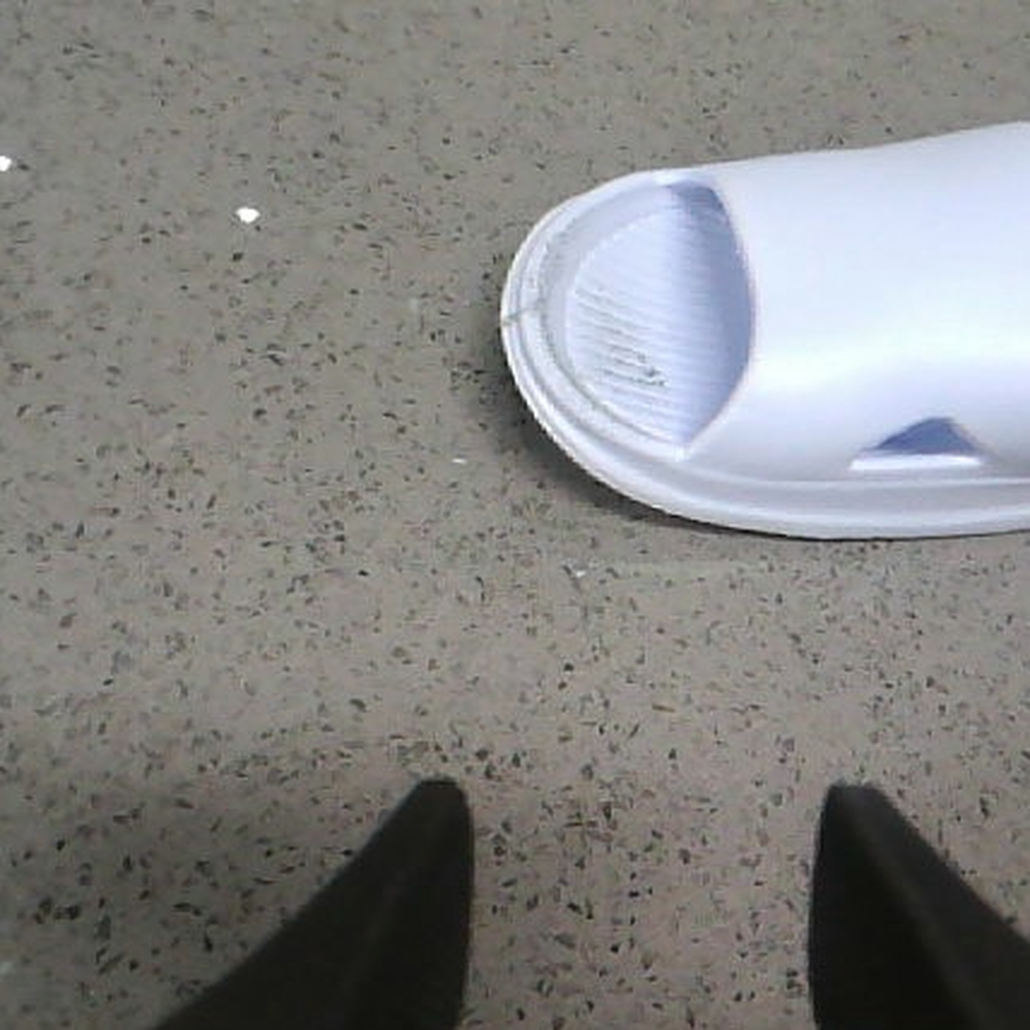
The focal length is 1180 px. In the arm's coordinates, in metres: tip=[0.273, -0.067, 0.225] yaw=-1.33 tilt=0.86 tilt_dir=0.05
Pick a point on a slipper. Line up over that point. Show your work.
Slipper: at (896, 338)
Spot straight below the gripper: (489, 996)
Gap right in the image ≈ 0.067 m
Gap up in the image ≈ 0.128 m
Image right, in the arm's axes = (cos(yaw), sin(yaw)) = (cos(-1.33), sin(-1.33)) = (0.238, -0.971)
Image up, in the arm's axes = (-sin(yaw), cos(yaw)) = (0.971, 0.238)
Move = gap right * image right + gap up * image up = 0.067 * (0.238, -0.971) + 0.128 * (0.971, 0.238) = (0.140, -0.035) m
New position = tip + move = (0.273, -0.067) + (0.140, -0.035) = (0.413, -0.102) m
Distance to move = sqrt(0.140^2 + (-0.035)^2) = 0.144 m
Lined up to begin with (within 0.02 m)? 0.144 >= 0.02, so no
